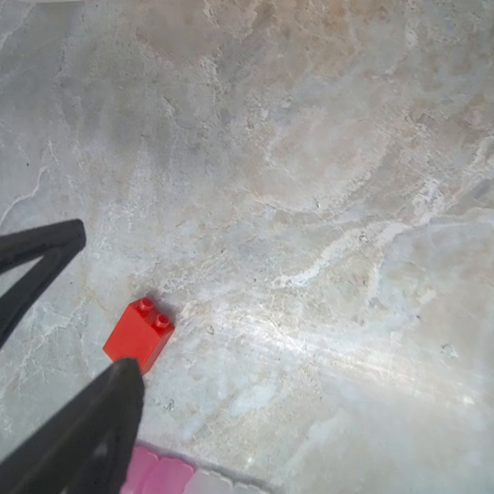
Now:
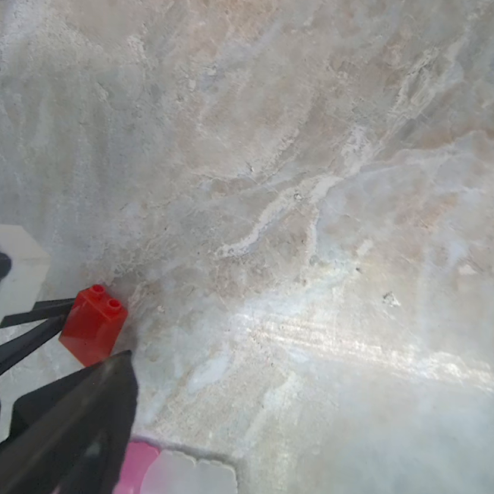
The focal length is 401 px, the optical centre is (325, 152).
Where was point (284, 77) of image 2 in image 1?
[361, 120]
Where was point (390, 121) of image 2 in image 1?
[465, 178]
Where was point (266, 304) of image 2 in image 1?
[320, 338]
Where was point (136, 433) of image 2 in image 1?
[172, 449]
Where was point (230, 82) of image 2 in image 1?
[305, 117]
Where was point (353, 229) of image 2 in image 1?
[417, 278]
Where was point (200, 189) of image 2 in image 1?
[263, 217]
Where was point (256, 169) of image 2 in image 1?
[323, 205]
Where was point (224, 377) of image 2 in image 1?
[270, 405]
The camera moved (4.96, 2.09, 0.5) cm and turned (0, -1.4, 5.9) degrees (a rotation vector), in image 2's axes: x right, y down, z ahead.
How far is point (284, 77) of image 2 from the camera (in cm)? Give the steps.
Same point in image 1: (361, 120)
Lens distortion: small
With the camera's turn undone = (361, 120) rotated by (0, 1.4, -5.9) degrees = (367, 116)
Disparity in x = 367 - 284 = 83 px
Pixels from centre = 367 - 325 = 42 px
Depth = (focal length * move right - pixels from centre * move ahead) / disparity = (401 * 4.96 - 42 * 0.5) / 83 = (1988.96 - 21) / 83 = 1967.96 / 83 = 23.7 cm
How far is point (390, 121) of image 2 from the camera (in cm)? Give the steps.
Same point in image 1: (465, 178)
Lens distortion: small
With the camera's turn undone = (465, 178) rotated by (0, 1.4, -5.9) degrees = (478, 163)
Disparity in x = 478 - 390 = 88 px
Pixels from centre = 478 - 325 = 153 px
Depth = (focal length * move right - pixels from centre * move ahead) / disparity = (401 * 4.96 - 153 * 0.5) / 88 = (1988.96 - 76.5) / 88 = 1912.46 / 88 = 21.7 cm
